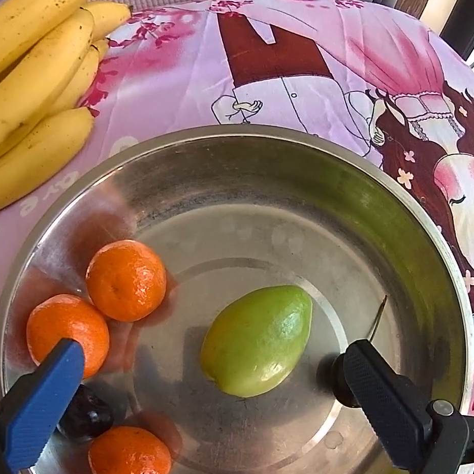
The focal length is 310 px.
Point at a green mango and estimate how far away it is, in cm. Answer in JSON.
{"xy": [255, 341], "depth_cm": 11.4}
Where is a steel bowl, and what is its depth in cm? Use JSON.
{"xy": [241, 210], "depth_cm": 16.5}
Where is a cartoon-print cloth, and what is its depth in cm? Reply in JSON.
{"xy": [356, 75], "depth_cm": 19.8}
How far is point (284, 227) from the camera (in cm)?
16.2
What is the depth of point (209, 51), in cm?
21.0
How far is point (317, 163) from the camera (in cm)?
14.5
